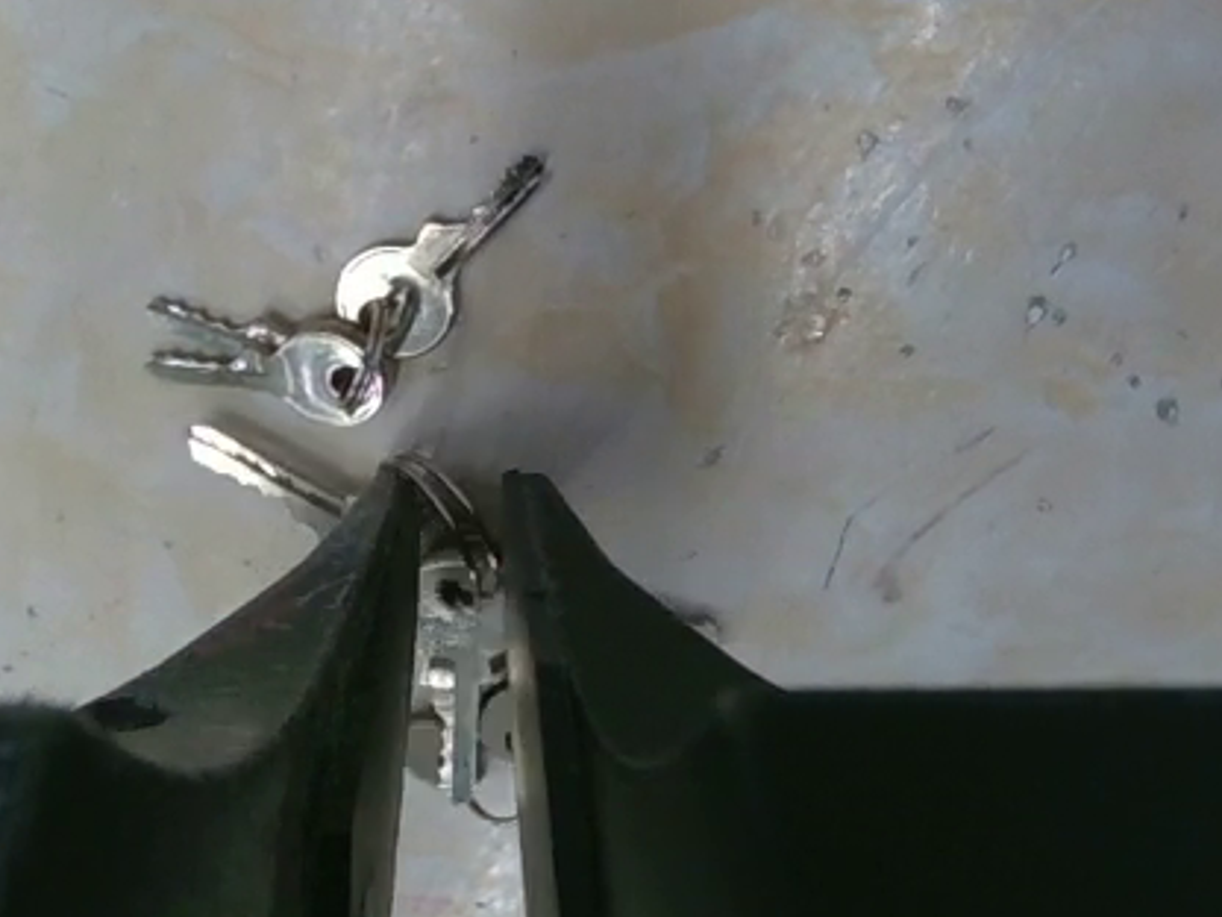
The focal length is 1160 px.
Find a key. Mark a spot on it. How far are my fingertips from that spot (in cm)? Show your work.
Where the fingertips would meet: pixel (464, 498), depth ~ 14.9 cm
Key: pixel (312, 362), depth ~ 14.7 cm
Ahead = object depth - fingertip depth = 14.7 - 14.9 = -0.2 cm
Right of the fingertips ~ -1.9 cm
Down from the fingertips ~ -1.7 cm
Distance = sqrt(ahead**2 + right**2 + down**2) = sqrt((-0.2)**2 + (-1.9)**2 + (-1.7)**2) = 2.6 cm
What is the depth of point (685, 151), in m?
0.13
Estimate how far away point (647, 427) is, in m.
0.15
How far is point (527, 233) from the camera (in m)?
0.14
